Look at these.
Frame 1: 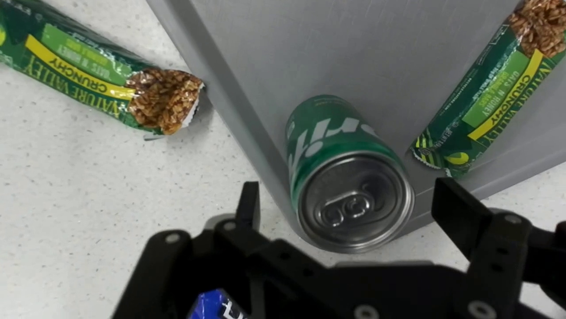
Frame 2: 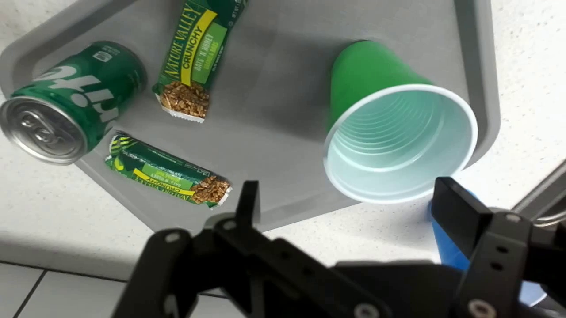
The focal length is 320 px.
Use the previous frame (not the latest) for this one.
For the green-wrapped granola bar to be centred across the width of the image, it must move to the left.
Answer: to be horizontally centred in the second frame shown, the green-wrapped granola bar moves right.
